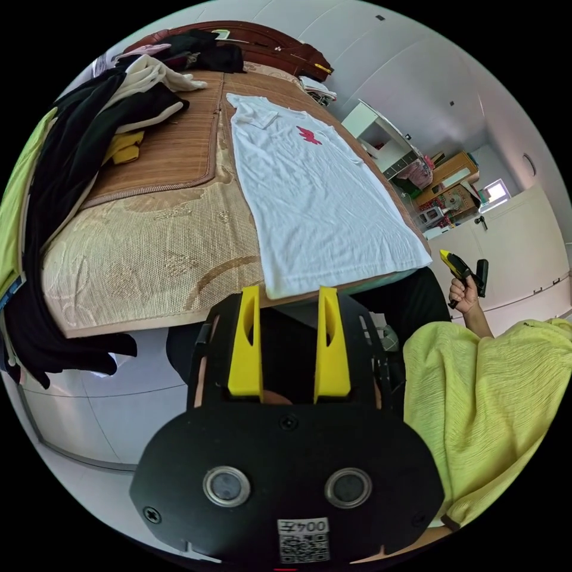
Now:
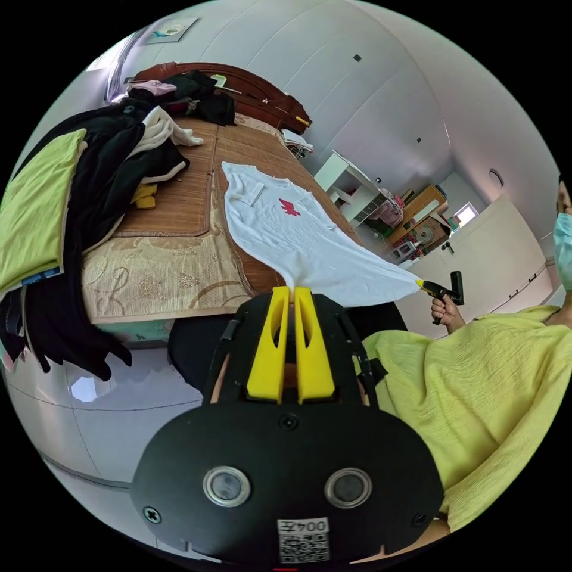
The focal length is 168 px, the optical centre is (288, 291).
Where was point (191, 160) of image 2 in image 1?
[191, 101]
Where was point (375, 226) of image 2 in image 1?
[402, 186]
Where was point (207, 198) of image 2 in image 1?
[212, 138]
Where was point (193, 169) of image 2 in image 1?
[194, 110]
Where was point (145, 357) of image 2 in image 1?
[153, 338]
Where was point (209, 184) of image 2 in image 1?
[215, 123]
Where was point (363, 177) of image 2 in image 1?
[393, 130]
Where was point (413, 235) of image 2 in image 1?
[441, 201]
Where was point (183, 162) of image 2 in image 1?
[180, 103]
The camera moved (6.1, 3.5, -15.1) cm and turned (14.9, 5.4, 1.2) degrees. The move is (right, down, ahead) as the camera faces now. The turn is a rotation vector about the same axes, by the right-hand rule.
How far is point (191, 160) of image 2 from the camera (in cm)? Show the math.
Same point in image 1: (191, 101)
Lens distortion: too large to triangulate
Depth ≈ 60.1 cm
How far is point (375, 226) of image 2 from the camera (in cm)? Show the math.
Same point in image 1: (402, 186)
Lens distortion: too large to triangulate
Depth ≈ 430.2 cm
